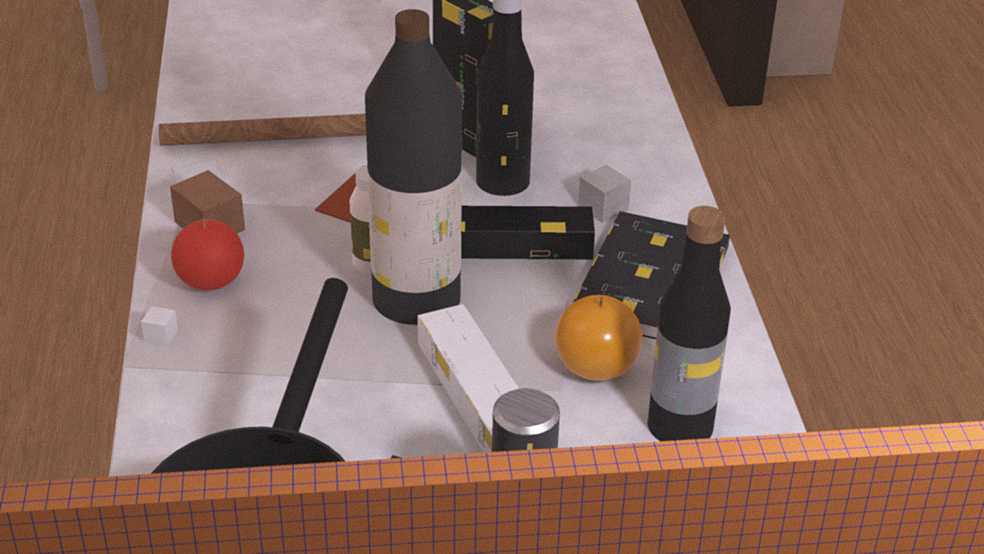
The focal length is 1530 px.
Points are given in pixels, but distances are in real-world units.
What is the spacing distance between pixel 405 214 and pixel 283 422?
0.261 metres

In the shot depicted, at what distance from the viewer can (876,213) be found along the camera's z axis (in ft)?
9.629

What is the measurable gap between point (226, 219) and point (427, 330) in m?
0.288

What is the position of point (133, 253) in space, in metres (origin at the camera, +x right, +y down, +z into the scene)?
(-0.656, -0.043, 2.790)

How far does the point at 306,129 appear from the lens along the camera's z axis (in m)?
1.735

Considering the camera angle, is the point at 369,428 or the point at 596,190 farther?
the point at 596,190

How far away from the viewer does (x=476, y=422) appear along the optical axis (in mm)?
1346

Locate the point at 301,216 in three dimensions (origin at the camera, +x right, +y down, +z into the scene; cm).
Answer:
(-20.4, -6.4, 162.7)

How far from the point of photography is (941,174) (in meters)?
3.046

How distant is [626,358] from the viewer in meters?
1.390

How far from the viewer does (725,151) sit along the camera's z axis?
3100 mm

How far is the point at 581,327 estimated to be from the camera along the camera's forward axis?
1.384 meters

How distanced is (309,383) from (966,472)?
624 millimetres

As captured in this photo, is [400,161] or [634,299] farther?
[634,299]

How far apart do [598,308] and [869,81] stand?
6.976 feet

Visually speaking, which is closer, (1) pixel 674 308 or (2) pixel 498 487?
(2) pixel 498 487

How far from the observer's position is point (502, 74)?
158.0cm
